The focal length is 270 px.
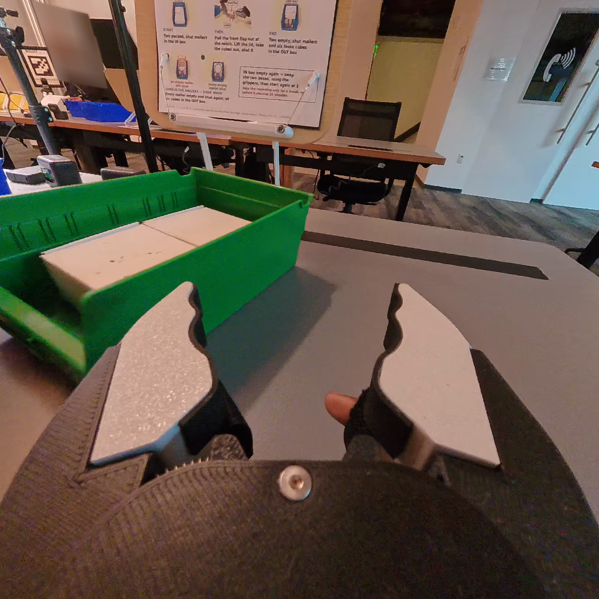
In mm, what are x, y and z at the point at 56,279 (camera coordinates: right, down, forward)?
(-239, -20, 260)

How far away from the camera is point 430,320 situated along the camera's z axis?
9.9cm

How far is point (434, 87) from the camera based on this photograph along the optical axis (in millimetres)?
4475

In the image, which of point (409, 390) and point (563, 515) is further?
point (409, 390)

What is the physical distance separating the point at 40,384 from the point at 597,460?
42.2 centimetres

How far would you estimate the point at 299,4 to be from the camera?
1.236ft

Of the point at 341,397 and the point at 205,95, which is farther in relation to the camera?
the point at 205,95

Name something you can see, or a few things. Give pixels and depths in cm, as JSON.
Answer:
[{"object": "dark strip", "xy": [425, 255], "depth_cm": 47.1}, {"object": "table", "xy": [515, 331], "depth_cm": 31.6}]

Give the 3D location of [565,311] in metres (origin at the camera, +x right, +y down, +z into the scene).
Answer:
(0.353, 0.016, 0.362)

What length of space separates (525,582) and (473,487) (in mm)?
14

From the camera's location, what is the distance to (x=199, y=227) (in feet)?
1.096

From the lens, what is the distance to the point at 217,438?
0.060 m

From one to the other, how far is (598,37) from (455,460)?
5281 millimetres

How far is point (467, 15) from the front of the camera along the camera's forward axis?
3.509 m

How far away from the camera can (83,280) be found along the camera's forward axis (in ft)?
0.755

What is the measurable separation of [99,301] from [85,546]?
0.139 m

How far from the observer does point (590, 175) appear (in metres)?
3.667

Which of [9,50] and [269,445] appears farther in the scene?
[9,50]
